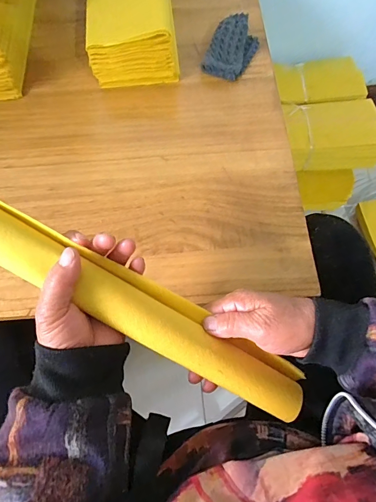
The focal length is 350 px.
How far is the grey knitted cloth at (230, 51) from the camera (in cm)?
55.5
